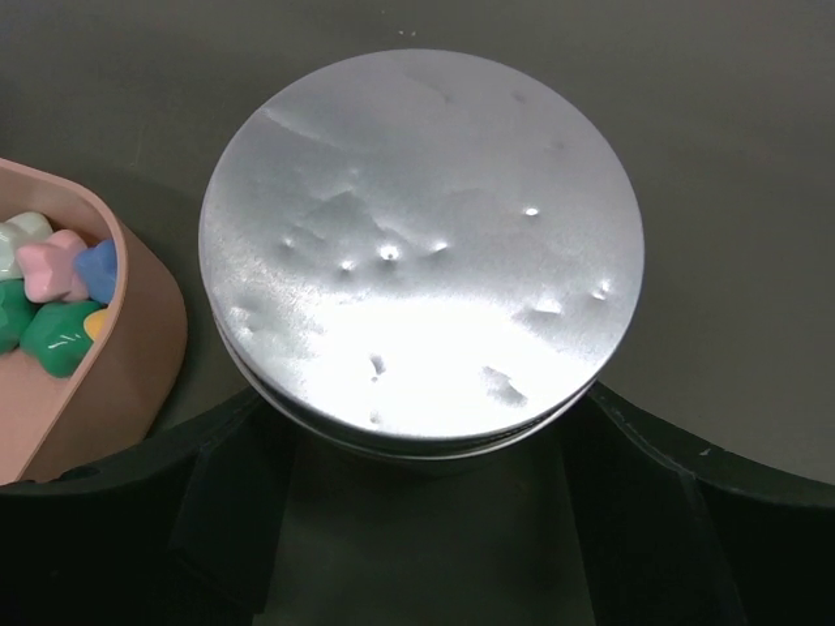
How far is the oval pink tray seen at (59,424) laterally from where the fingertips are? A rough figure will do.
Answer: left: 8 cm
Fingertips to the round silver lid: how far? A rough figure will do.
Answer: approximately 7 cm
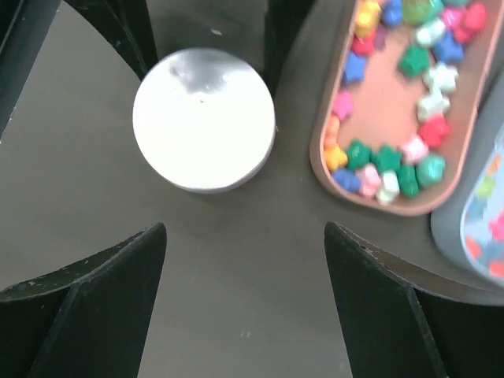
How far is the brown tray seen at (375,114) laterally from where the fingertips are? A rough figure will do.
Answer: right: 10 cm
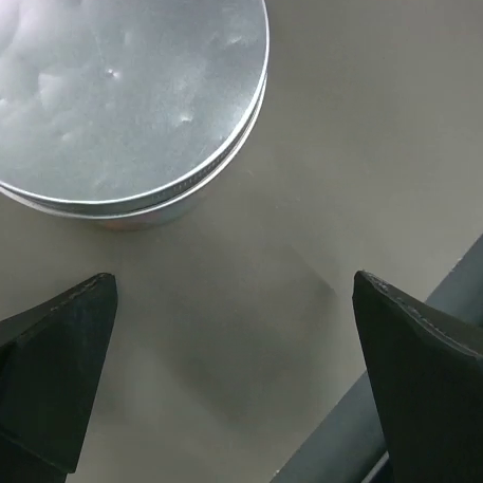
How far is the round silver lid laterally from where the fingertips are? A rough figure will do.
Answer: left: 3 cm
